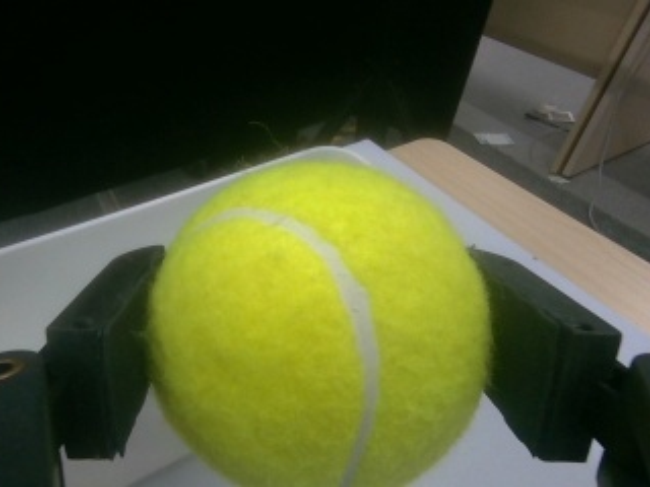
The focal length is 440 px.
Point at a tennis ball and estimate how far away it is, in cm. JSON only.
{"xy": [319, 335], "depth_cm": 6.7}
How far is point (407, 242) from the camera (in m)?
0.074
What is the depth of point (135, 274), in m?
0.084
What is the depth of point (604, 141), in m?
1.462
